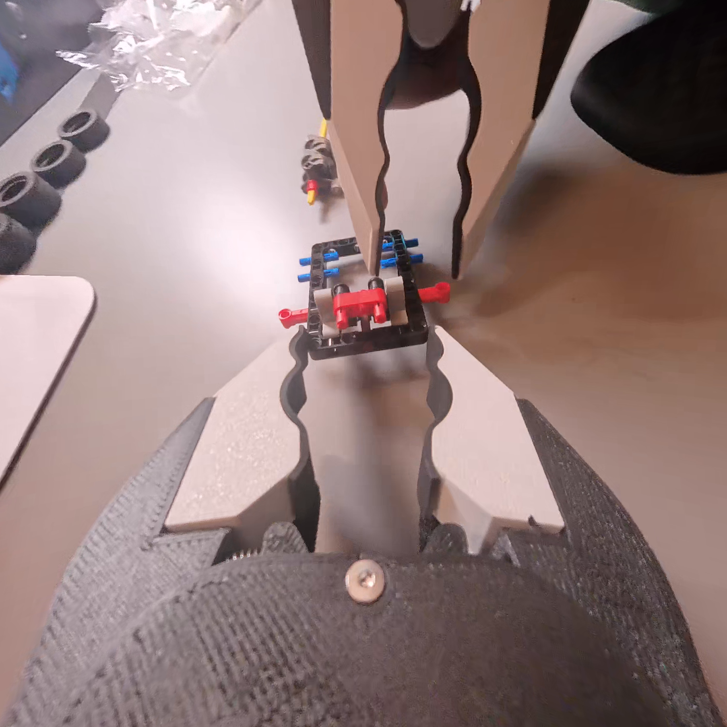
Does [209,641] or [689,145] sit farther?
[689,145]

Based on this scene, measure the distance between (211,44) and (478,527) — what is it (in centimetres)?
50.2

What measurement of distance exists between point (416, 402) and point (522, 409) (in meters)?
0.080

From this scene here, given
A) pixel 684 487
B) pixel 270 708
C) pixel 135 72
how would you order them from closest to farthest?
pixel 270 708
pixel 684 487
pixel 135 72

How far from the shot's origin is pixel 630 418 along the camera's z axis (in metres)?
0.146

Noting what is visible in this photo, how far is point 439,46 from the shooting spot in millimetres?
138

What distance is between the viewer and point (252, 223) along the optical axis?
0.238 meters

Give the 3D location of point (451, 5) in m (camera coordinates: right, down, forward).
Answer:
(0.035, -0.141, 0.126)

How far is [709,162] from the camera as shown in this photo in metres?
0.181

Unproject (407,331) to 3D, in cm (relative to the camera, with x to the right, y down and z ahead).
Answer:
(2.0, -1.4, 14.6)

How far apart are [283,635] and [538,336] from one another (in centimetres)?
16.8

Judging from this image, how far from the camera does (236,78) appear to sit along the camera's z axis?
319 millimetres

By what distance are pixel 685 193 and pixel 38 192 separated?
466 mm

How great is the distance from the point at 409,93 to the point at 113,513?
19.7 cm

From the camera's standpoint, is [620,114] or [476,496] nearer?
[476,496]

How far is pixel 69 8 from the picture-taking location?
1.193 feet

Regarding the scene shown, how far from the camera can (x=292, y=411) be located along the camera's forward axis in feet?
0.332

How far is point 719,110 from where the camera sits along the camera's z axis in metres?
0.178

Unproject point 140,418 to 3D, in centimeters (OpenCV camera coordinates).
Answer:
(-13.0, 3.2, 19.2)

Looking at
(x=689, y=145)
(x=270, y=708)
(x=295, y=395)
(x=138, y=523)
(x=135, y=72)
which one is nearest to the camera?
(x=270, y=708)

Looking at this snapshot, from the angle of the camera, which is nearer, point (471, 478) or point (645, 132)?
point (471, 478)

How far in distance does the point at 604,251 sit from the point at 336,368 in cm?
16.4

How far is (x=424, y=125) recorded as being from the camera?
246 mm
